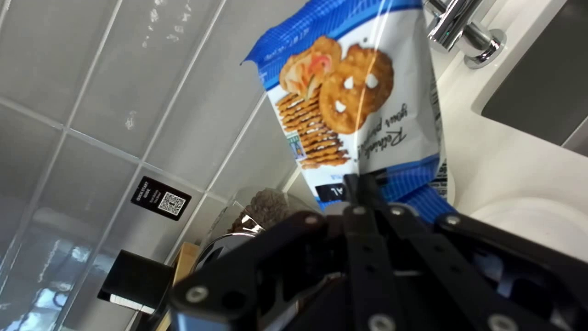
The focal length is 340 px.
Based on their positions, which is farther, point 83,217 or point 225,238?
point 83,217

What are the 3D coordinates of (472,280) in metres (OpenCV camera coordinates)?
(0.043, 0.028, 0.083)

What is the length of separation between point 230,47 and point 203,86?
64mm

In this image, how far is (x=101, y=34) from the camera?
0.413 meters

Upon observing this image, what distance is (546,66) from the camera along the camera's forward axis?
0.424 metres

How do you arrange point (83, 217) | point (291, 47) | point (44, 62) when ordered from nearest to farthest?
point (291, 47), point (44, 62), point (83, 217)

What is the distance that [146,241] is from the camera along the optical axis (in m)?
0.536

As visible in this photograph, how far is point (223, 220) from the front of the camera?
0.401 metres

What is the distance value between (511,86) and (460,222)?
385mm

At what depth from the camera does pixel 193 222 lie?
53.7 cm

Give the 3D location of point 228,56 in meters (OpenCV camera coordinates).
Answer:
(-0.091, -0.147, 0.448)

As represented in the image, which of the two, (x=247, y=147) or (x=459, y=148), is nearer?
(x=459, y=148)

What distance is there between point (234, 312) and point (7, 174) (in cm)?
52.7

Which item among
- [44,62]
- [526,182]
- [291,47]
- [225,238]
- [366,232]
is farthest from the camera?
[44,62]

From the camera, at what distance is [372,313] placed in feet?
0.233

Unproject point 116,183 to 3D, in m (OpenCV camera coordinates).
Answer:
(-0.261, 0.024, 0.490)

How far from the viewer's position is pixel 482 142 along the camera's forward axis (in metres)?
0.374

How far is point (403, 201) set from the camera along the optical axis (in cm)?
15.9

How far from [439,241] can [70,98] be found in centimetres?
48.5

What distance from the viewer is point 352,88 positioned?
0.144m

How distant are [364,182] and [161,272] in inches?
16.12

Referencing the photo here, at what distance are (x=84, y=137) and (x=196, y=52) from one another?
0.192 metres

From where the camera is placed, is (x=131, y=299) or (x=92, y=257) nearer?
(x=131, y=299)
